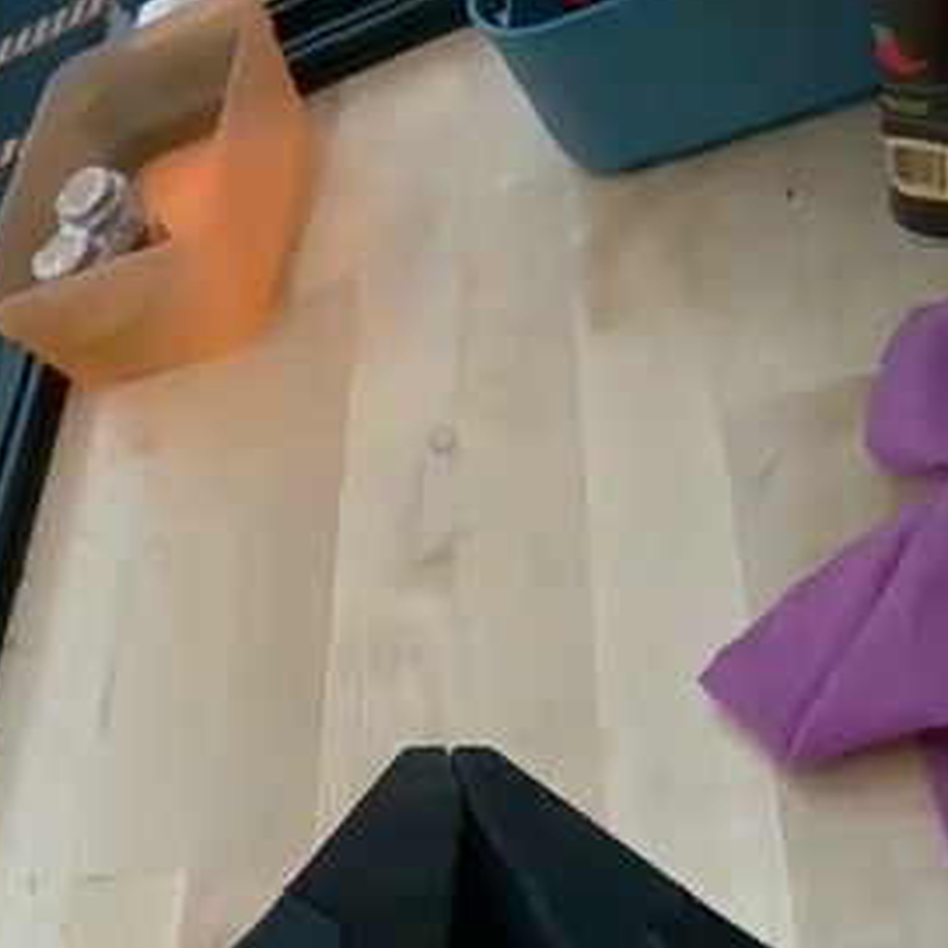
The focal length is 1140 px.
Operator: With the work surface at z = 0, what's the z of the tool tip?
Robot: Approx. 20.4 cm
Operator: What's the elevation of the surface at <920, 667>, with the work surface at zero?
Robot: Approx. 2.7 cm
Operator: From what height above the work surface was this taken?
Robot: Approx. 30.0 cm
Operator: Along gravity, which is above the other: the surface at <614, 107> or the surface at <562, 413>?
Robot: The surface at <614, 107>
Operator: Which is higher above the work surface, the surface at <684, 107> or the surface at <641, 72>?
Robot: The surface at <641, 72>
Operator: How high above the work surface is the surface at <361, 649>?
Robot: Approx. 0.0 cm
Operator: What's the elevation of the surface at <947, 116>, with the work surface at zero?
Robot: Approx. 5.0 cm
